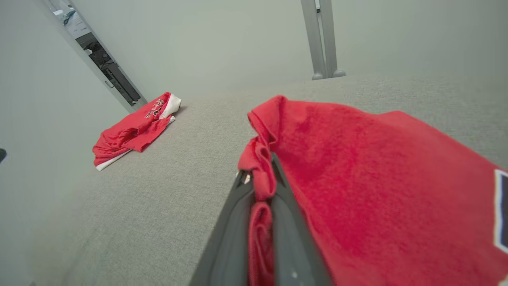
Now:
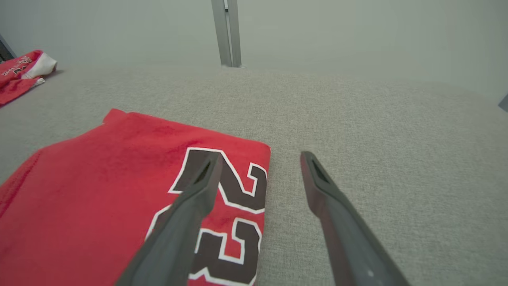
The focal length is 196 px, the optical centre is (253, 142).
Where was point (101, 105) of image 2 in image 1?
[232, 139]
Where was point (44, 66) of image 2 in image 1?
[173, 105]
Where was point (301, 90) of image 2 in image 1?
[468, 93]
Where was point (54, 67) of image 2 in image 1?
[180, 105]
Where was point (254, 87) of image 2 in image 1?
[396, 98]
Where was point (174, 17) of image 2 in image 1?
[265, 36]
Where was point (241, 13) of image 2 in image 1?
[336, 12]
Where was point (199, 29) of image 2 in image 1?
[290, 42]
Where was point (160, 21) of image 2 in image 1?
[251, 43]
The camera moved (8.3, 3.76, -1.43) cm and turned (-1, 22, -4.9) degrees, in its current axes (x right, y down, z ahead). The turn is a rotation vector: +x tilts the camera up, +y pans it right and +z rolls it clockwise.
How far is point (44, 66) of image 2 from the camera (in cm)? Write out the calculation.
Same point in image 1: (173, 105)
Lens distortion: too large to triangulate
Depth: about 38.0 cm
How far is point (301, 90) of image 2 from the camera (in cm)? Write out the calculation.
Same point in image 1: (468, 93)
Lens distortion: too large to triangulate
Depth: about 31.3 cm
